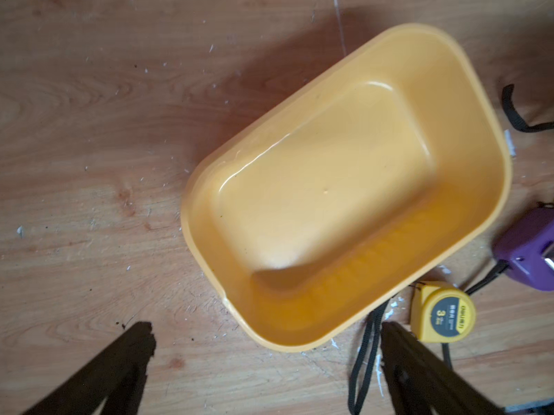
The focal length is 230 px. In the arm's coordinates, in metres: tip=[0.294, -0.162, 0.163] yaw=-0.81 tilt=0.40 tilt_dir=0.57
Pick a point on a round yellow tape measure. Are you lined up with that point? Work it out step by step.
Round yellow tape measure: pixel (443, 322)
Spot straight below the gripper: (249, 243)
Error right in the picture ~ 0.197 m
Error up in the picture ~ -0.076 m
Picture right, in the arm's axes = (cos(yaw), sin(yaw)) = (cos(-0.81), sin(-0.81)) = (0.689, -0.724)
Picture up, in the arm's axes = (-sin(yaw), cos(yaw)) = (0.724, 0.689)
Move = error right * picture right + error up * picture up = 0.197 * (0.689, -0.724) + (-0.076) * (0.724, 0.689) = (0.081, -0.195) m
Goal = tip + move = (0.294, -0.162) + (0.081, -0.195) = (0.375, -0.357) m
Length of the move = sqrt(0.081**2 + (-0.195)**2) = 0.211 m
Lined up (within 0.02 m)? 0.211 >= 0.02, so no
